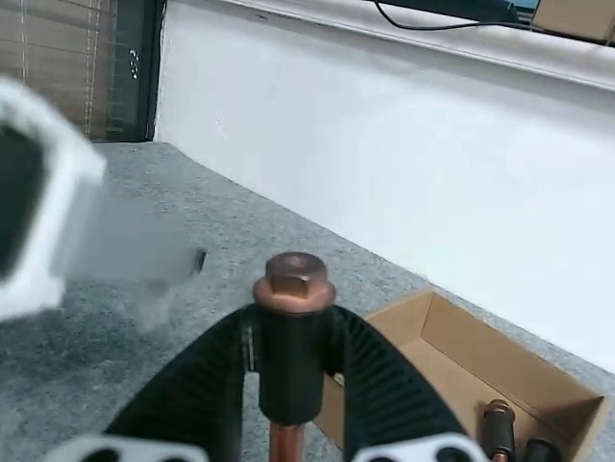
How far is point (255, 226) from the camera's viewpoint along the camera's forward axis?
0.568m

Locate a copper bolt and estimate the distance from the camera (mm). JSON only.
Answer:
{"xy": [293, 278], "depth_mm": 108}

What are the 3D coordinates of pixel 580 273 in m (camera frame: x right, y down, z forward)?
(0.250, 0.041, 0.418)

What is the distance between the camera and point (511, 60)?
421 mm

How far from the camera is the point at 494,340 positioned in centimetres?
34.8

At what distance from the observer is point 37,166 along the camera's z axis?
91 millimetres

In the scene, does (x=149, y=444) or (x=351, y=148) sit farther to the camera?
(x=351, y=148)

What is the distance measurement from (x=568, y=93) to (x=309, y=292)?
400mm

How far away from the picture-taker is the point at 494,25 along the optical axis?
431 millimetres

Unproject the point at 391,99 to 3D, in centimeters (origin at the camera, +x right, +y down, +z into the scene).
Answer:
(8.4, -15.5, 51.2)

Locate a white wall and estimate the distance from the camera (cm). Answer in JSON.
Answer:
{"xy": [433, 183], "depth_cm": 49.5}

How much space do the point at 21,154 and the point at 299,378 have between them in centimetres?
8.3

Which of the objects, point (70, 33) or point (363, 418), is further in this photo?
point (70, 33)

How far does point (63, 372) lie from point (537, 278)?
0.420 metres

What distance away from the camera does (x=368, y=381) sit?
0.307 feet

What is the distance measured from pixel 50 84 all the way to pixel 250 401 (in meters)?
0.617

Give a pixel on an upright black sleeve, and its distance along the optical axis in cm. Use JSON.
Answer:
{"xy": [291, 372], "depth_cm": 11.5}

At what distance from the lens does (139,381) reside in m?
0.287

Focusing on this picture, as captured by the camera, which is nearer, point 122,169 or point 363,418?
point 363,418

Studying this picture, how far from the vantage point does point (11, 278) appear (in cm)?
9.2
